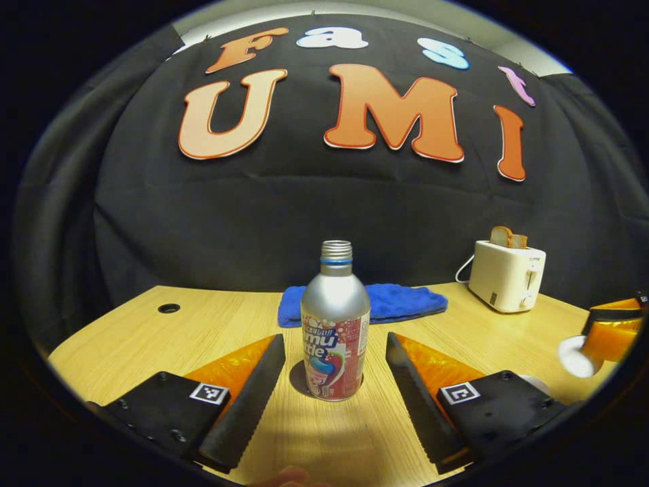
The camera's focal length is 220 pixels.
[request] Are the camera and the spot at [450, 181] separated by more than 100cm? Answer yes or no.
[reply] no
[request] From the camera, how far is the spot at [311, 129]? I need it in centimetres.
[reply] About 40.7cm from the camera.
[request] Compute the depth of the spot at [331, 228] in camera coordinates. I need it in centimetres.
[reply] The depth is 47.1cm.
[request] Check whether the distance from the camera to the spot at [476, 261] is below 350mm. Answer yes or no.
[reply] no
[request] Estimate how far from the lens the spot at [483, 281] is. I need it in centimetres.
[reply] 45.7cm, roughly.
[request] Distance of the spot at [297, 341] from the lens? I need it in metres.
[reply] Somewhere near 0.295m.
